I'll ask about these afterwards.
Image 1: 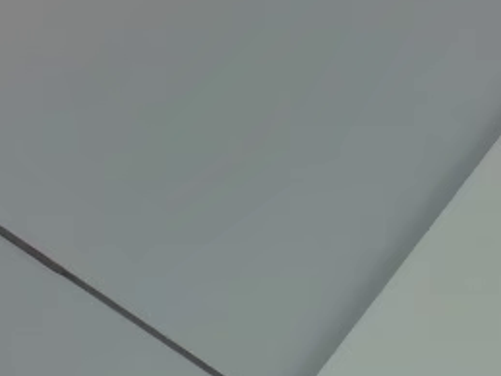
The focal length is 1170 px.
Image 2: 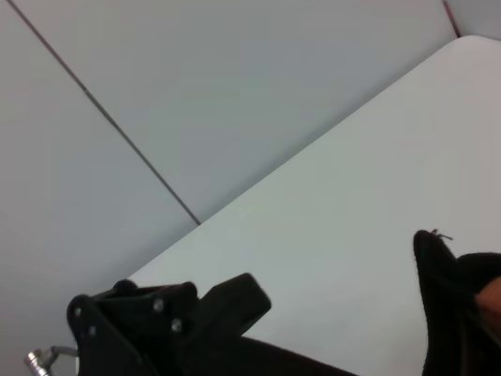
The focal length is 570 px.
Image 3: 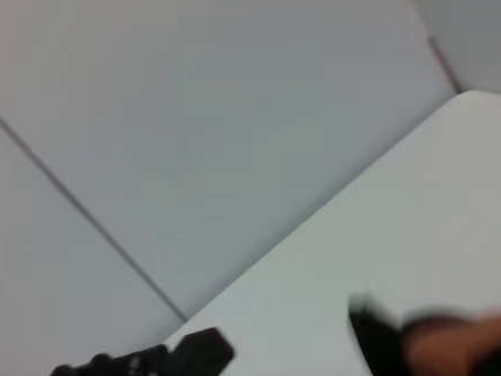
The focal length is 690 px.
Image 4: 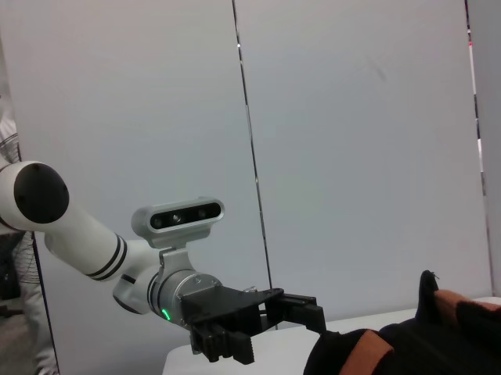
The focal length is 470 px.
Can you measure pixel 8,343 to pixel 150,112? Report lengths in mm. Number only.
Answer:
1586
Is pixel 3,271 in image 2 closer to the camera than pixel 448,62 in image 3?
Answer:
yes
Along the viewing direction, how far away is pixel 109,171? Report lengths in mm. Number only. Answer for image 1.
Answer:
662
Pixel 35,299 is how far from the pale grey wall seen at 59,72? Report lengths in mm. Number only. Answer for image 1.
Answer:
128
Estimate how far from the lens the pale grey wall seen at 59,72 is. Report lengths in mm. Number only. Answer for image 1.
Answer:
643
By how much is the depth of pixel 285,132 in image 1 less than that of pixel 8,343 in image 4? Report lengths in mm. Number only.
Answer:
1229
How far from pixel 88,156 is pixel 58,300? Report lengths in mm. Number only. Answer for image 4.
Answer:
246
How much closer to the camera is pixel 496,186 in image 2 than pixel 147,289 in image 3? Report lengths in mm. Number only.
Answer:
248
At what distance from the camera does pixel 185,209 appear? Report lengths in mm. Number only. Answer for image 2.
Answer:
694
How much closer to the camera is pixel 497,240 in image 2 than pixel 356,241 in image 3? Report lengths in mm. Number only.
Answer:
225
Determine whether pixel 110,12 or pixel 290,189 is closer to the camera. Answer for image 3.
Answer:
pixel 110,12
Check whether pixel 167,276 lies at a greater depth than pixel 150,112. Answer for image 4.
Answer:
no
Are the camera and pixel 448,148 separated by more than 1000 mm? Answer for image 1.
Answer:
no
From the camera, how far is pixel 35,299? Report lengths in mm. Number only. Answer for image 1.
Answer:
665
